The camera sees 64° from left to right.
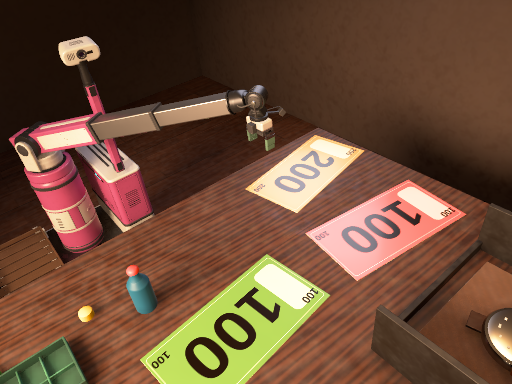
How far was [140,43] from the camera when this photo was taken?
4166mm

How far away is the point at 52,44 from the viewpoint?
12.009 ft

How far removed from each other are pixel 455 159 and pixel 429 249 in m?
1.556

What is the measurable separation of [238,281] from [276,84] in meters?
2.788

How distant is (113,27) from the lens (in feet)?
12.896

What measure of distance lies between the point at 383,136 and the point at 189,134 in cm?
169.3

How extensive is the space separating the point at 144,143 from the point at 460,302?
3.041 metres

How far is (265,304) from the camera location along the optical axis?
49.32 inches

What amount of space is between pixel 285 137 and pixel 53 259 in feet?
6.726

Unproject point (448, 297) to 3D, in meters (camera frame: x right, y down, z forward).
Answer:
(0.572, 0.313, 1.215)

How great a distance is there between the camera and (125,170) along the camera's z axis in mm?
2057

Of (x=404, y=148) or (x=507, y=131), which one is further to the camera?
(x=404, y=148)

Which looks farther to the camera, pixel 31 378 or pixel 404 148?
pixel 404 148

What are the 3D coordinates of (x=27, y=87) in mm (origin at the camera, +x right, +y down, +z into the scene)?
(-2056, -940, 3681)

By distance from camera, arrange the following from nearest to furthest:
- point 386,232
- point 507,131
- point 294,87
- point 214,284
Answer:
point 214,284, point 386,232, point 507,131, point 294,87

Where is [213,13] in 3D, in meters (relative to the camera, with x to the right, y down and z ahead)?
(-0.422, -1.771, 4.061)

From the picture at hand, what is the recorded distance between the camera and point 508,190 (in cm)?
249.4

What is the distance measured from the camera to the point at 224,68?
14.314ft

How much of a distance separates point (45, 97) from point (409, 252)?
3.644m

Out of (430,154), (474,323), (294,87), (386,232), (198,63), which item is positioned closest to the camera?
(474,323)

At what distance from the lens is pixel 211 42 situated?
14.204 feet

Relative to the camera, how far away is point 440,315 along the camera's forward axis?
3.803ft

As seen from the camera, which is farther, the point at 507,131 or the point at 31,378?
the point at 507,131
